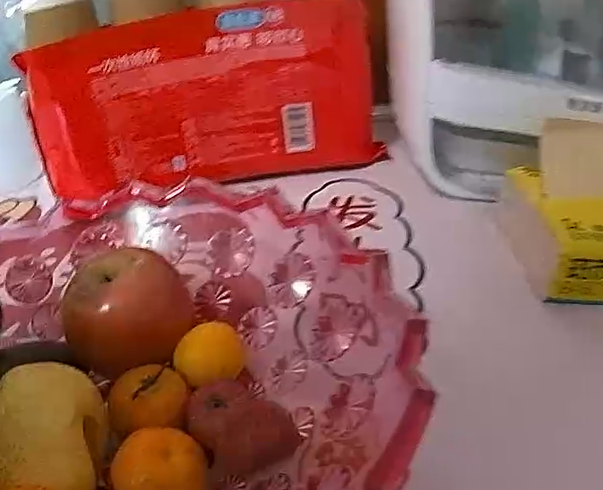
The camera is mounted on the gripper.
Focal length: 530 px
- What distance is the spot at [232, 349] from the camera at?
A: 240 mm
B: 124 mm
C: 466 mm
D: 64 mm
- A
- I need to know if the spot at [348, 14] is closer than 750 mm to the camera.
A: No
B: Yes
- B
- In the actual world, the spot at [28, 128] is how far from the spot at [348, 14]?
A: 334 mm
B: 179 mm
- A
